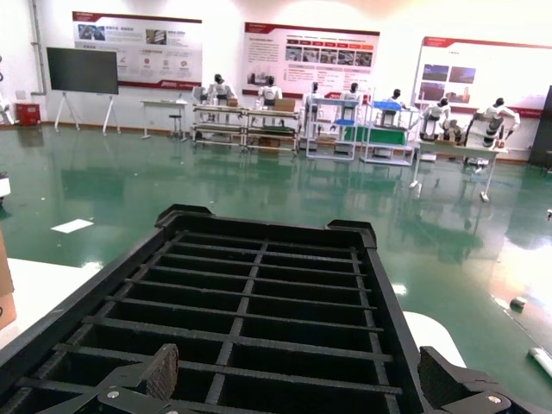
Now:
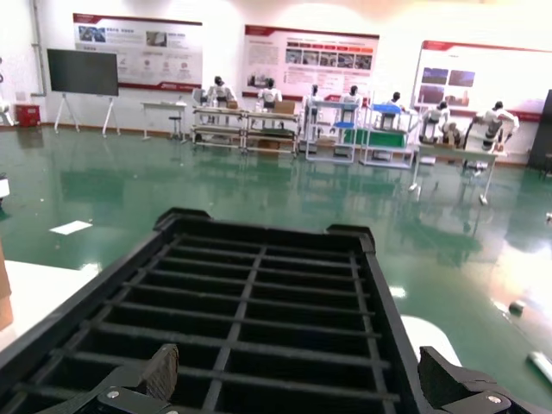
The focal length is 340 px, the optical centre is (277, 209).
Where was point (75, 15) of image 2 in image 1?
[74, 13]
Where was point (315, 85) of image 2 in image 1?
[315, 83]
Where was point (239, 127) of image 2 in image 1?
[239, 125]
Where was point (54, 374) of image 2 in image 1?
[58, 369]
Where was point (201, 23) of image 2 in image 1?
[200, 21]
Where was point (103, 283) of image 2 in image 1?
[105, 279]
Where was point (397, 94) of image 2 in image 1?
[397, 91]
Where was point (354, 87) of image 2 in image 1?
[355, 84]
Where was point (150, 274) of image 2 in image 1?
[152, 270]
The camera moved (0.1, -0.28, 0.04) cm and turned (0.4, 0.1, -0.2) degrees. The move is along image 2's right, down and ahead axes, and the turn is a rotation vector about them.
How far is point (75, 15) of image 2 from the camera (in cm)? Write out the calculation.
Match in image 1: (74, 13)
Lens distortion: small
Corrected for the turn = (74, 13) rotated by (-0.4, -0.1, 0.2) degrees = (75, 15)
Parallax in x = 75 − 75 = 0 px, too small to triangulate
Depth ≈ 599.8 cm
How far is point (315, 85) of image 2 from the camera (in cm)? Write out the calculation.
Match in image 1: (315, 83)
Lens distortion: small
Corrected for the turn = (315, 83) rotated by (-0.4, -0.1, 0.2) degrees = (315, 86)
Parallax in y = 86 − 85 = 1 px, too small to triangulate
Depth ≈ 594.9 cm
